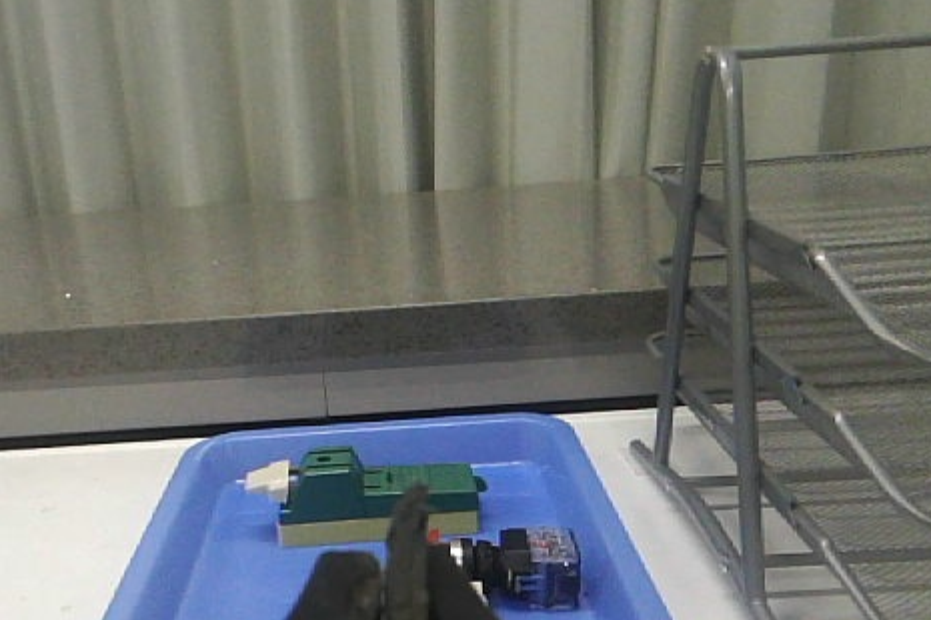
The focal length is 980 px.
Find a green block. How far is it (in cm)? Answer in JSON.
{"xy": [379, 501], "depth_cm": 57.1}
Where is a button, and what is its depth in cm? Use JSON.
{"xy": [519, 561], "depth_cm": 49.5}
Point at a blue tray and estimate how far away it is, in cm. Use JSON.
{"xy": [203, 611], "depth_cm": 52.0}
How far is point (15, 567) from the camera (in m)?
0.590
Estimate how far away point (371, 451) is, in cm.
67.4
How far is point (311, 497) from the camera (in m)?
0.570
